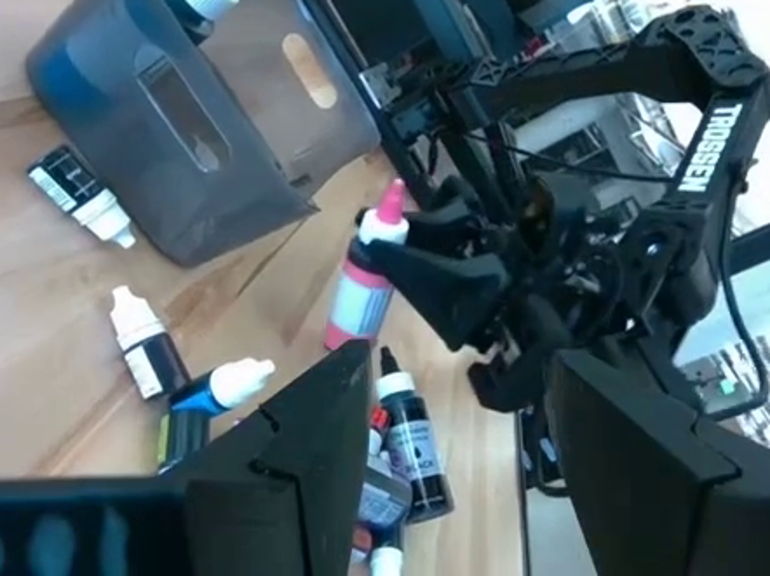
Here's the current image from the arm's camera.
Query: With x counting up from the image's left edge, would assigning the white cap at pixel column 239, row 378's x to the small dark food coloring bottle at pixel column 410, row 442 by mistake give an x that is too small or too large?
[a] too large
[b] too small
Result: b
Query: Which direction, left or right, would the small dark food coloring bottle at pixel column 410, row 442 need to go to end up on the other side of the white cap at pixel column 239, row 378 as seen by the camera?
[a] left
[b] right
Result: a
